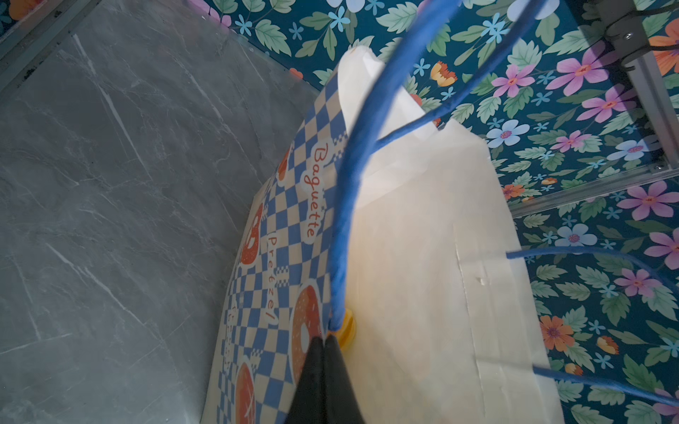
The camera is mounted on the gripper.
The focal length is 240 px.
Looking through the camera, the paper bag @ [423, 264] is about 0.244 meters away.
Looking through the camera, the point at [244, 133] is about 0.399 meters away.
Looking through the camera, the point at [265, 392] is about 0.137 meters away.
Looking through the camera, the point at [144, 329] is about 0.259 meters away.
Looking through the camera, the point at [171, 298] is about 0.280 meters away.
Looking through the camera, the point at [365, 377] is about 0.070 meters away.
